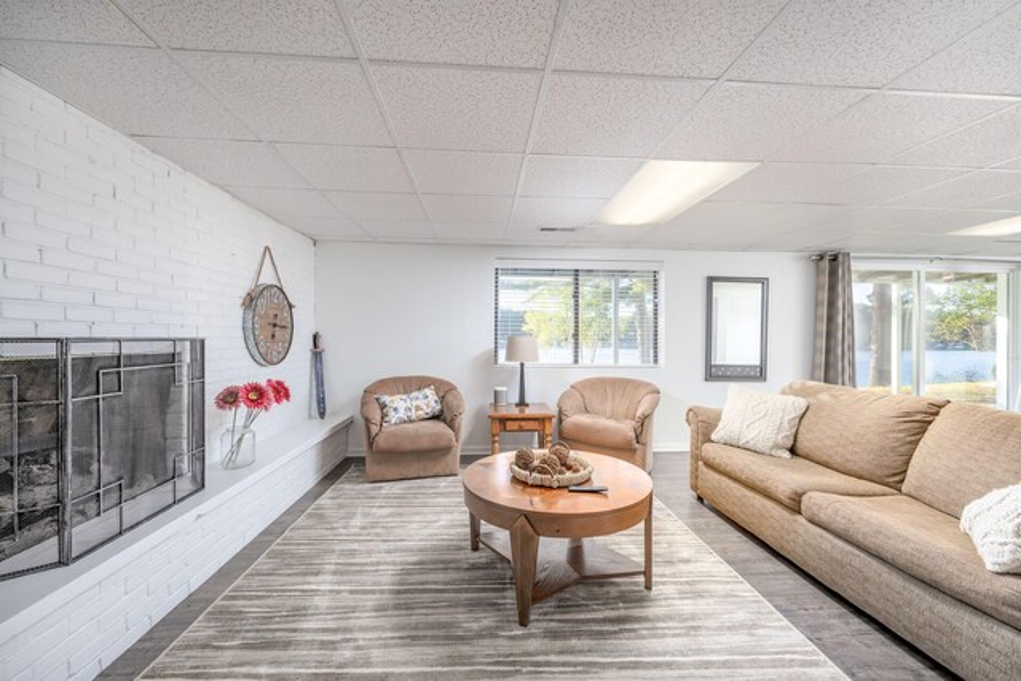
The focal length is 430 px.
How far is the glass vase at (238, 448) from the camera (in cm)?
276.2
